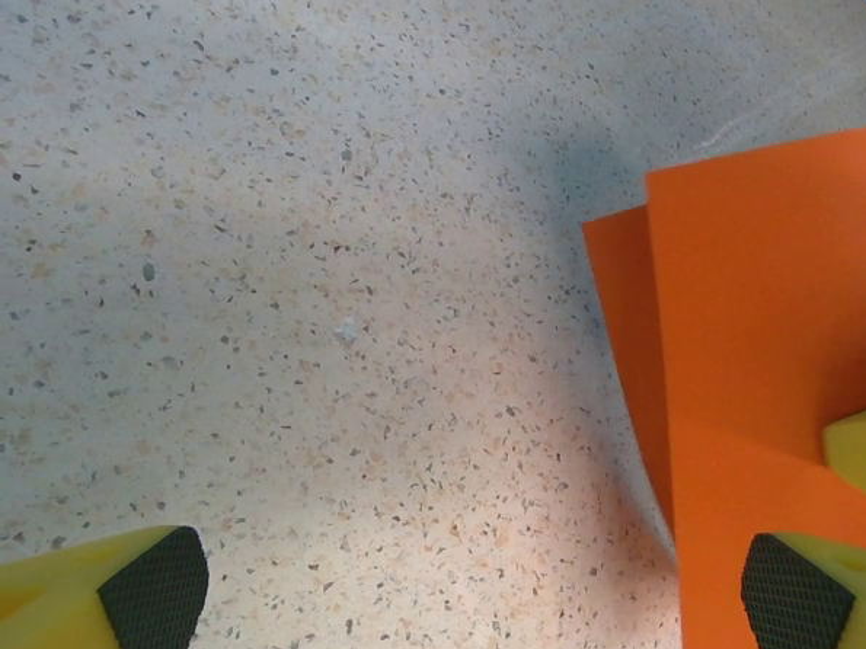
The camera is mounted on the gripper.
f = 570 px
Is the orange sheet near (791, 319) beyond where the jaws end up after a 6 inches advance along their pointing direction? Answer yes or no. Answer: No
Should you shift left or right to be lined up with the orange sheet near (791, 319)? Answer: Right
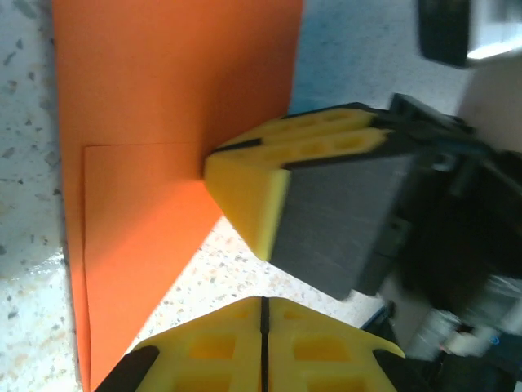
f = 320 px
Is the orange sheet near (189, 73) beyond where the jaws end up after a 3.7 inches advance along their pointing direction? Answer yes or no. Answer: No
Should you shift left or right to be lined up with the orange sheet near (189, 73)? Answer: Left
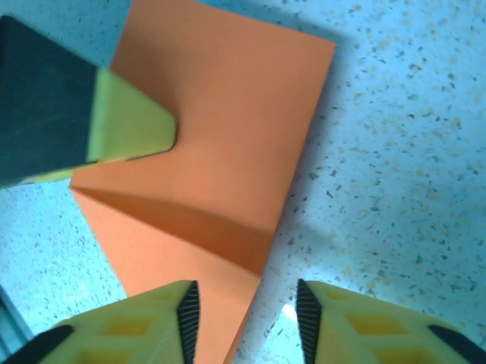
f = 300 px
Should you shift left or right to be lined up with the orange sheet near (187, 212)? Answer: Left
